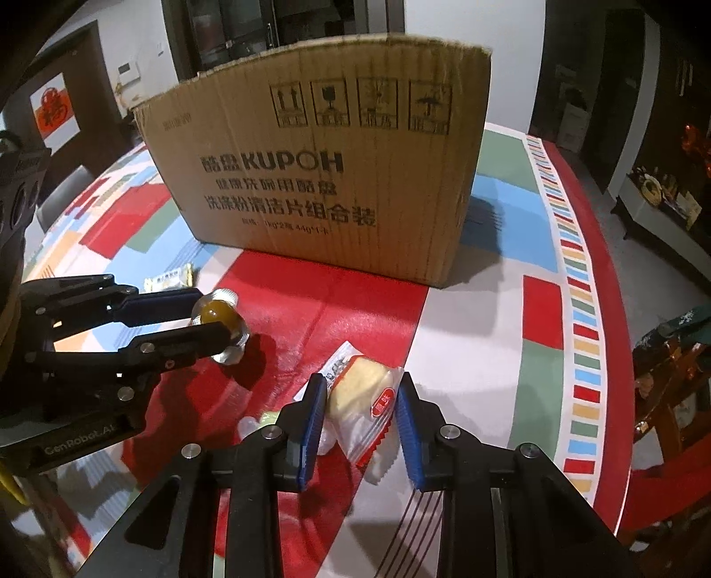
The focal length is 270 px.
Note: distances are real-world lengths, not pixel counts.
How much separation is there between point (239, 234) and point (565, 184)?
40.3cm

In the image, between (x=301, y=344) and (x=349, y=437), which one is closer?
(x=349, y=437)

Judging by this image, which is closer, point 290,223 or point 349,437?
point 349,437

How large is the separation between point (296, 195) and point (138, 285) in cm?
20.2

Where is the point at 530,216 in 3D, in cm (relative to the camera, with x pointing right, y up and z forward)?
(17.4, 9.1, 22.8)

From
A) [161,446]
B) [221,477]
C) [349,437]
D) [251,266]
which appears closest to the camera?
[221,477]

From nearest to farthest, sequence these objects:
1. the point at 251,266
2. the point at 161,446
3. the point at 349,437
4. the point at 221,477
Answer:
the point at 221,477 < the point at 349,437 < the point at 161,446 < the point at 251,266

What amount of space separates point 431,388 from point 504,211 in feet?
0.636

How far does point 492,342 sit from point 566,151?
135.84 inches

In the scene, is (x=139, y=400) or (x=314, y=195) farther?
(x=314, y=195)

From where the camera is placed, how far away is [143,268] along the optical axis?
0.737 ft

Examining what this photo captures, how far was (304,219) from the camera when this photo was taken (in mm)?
164

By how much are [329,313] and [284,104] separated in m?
0.127

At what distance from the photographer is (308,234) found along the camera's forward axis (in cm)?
17.6

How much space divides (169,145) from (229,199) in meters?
0.066

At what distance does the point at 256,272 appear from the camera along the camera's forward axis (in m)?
0.204

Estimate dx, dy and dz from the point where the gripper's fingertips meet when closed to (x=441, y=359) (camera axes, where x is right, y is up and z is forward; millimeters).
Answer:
(47, 5, 25)

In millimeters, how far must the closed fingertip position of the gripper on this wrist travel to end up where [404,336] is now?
48

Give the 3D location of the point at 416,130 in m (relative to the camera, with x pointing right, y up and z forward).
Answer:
(0.024, 0.073, 0.096)

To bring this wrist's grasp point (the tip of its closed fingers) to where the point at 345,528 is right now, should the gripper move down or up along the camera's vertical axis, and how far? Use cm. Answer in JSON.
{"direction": "down", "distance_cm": 7.5}

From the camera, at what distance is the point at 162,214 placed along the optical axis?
11.11 inches

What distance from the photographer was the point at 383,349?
161mm

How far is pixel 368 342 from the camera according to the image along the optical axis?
0.165 meters

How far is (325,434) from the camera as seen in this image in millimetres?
127

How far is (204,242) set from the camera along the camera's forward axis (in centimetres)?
23.3

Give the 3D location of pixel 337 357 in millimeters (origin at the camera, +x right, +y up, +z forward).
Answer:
(-11, -25, 131)

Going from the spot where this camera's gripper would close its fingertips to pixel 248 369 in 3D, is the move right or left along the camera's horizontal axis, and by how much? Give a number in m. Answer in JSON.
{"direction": "left", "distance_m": 0.070}
